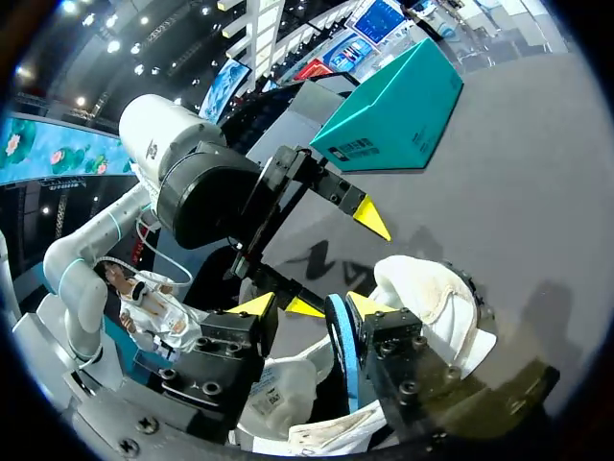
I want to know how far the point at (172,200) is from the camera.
10.4 cm

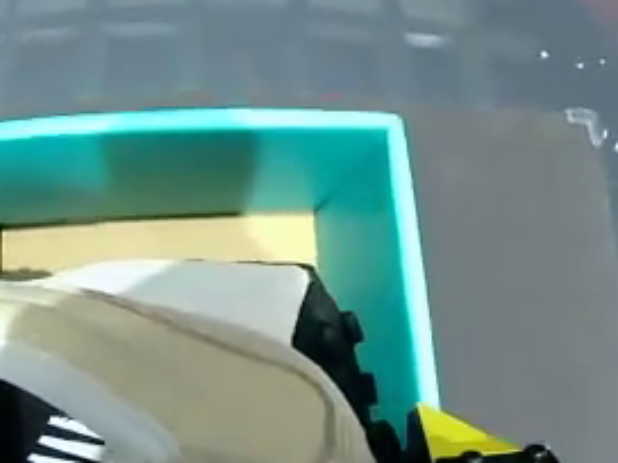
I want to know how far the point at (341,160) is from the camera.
22.1 cm

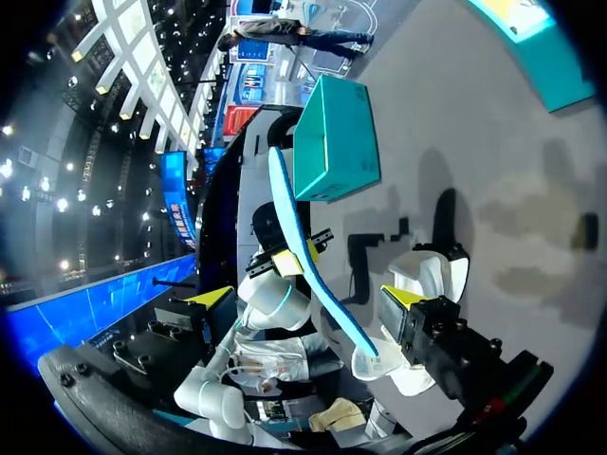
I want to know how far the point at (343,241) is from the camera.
66.3 cm

